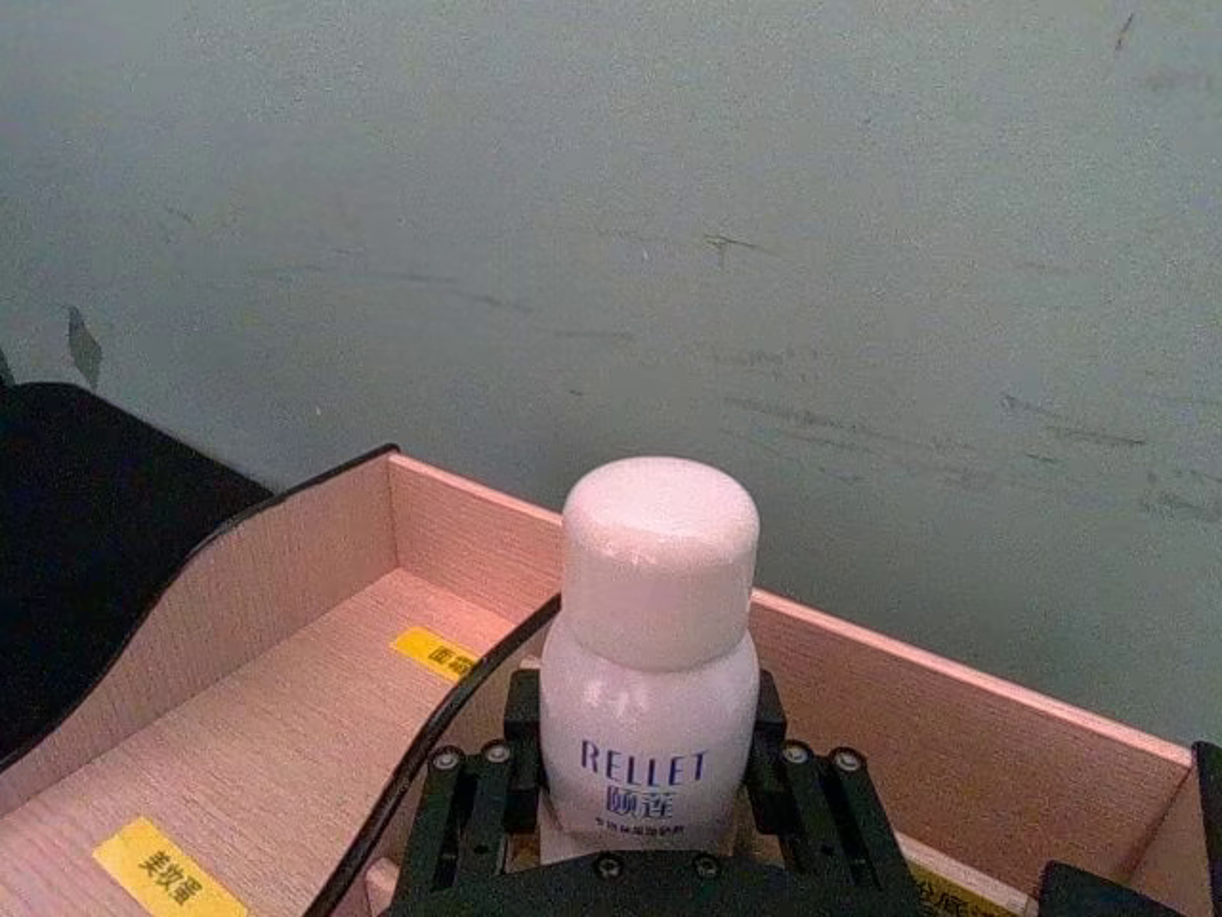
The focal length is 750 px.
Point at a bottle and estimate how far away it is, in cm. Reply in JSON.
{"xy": [646, 667], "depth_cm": 12.1}
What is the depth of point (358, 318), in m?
0.42
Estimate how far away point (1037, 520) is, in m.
0.25
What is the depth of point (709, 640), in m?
0.12
